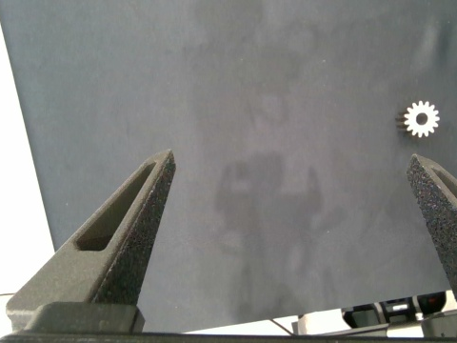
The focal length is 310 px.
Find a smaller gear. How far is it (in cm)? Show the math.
Pixel: (421, 117)
Edges: (412, 134), (429, 105)
Size in the image = √((429 - 412)² + (134 - 105)²) = 34 px
Real size ≈ 4.0 cm
Depth = focal length × real size / size in the image = 310 × 4.0 / 34 = 36.5 cm
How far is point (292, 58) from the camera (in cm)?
38.4
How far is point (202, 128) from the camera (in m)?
0.39
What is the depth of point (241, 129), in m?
0.39
